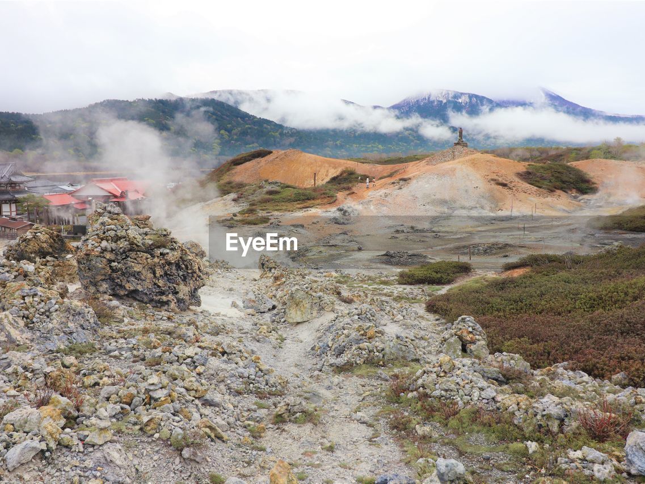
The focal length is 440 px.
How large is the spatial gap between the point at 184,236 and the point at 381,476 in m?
35.1

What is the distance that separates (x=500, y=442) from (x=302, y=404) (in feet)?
11.5

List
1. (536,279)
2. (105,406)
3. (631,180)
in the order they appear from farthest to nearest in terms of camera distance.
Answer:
(631,180)
(536,279)
(105,406)

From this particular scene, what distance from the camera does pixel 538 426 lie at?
724cm

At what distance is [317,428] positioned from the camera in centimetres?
801

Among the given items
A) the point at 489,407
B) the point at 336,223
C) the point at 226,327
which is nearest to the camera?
the point at 489,407

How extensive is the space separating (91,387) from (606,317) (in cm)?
1345

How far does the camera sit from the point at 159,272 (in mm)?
14183

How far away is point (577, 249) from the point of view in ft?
106

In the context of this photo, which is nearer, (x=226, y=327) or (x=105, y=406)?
(x=105, y=406)

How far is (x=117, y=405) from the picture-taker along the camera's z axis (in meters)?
6.69

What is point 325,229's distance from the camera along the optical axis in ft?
152

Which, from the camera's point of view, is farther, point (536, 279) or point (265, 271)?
point (265, 271)

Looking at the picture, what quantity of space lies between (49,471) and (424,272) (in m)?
22.9

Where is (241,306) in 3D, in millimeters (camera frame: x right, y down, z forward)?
(-3326, 2646, 17994)

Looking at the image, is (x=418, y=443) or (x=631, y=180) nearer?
(x=418, y=443)

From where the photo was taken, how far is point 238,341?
12294 mm

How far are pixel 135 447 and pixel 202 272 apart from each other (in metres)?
10.8

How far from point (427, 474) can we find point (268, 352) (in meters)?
7.31

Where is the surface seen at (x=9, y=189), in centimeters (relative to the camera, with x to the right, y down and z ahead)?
(-3579, -597, 4966)

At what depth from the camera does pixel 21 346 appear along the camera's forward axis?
27.4ft

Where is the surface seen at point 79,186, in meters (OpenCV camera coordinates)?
(-38.52, -8.78, 68.76)

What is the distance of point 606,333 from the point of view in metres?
11.9
